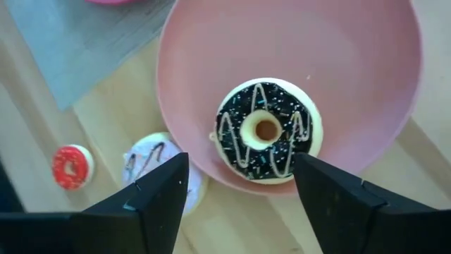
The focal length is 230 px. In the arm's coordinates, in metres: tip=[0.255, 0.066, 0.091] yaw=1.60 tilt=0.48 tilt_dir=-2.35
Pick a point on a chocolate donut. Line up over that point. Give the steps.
Chocolate donut: at (266, 130)
Going straight down, the gripper lands at: (269, 150)
Error right in the picture ≈ -0.004 m
Error up in the picture ≈ 0.014 m
Picture right, in the arm's axes = (cos(yaw), sin(yaw)) = (cos(1.60), sin(1.60)) = (-0.029, 1.000)
Picture up, in the arm's axes = (-sin(yaw), cos(yaw)) = (-1.000, -0.029)
Move = error right · picture right + error up · picture up = -0.004 · (-0.029, 1.000) + 0.014 · (-1.000, -0.029) = (-0.014, -0.004) m
Target = tip + move = (0.255, 0.066) + (-0.014, -0.004) = (0.241, 0.062) m
Distance to move = √((-0.014)² + (-0.004)²) = 0.015 m
Already lined up (within 0.02 m)? 0.015 < 0.02, so yes
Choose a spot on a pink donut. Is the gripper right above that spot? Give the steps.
Pink donut: at (150, 158)
Going straight down, the gripper lands at: (269, 150)
Error right in the picture ≈ -0.107 m
Error up in the picture ≈ -0.012 m
Picture right, in the arm's axes = (cos(yaw), sin(yaw)) = (cos(1.60), sin(1.60)) = (-0.029, 1.000)
Picture up, in the arm's axes = (-sin(yaw), cos(yaw)) = (-1.000, -0.029)
Move = error right · picture right + error up · picture up = -0.107 · (-0.029, 1.000) + (-0.012) · (-1.000, -0.029) = (0.015, -0.107) m
Target = tip + move = (0.255, 0.066) + (0.015, -0.107) = (0.270, -0.041) m
Distance to move = √(0.015² + (-0.107)²) = 0.108 m
Lined up (within 0.02 m)? 0.108 ≥ 0.02, so no
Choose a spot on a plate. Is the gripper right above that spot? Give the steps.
Plate: at (352, 84)
Going straight down, the gripper lands at: (269, 150)
Error right in the picture ≈ 0.061 m
Error up in the picture ≈ 0.051 m
Picture right, in the arm's axes = (cos(yaw), sin(yaw)) = (cos(1.60), sin(1.60)) = (-0.029, 1.000)
Picture up, in the arm's axes = (-sin(yaw), cos(yaw)) = (-1.000, -0.029)
Move = error right · picture right + error up · picture up = 0.061 · (-0.029, 1.000) + 0.051 · (-1.000, -0.029) = (-0.053, 0.060) m
Target = tip + move = (0.255, 0.066) + (-0.053, 0.060) = (0.202, 0.126) m
Distance to move = √((-0.053)² + 0.060²) = 0.080 m
Lined up (within 0.02 m)? 0.080 ≥ 0.02, so no
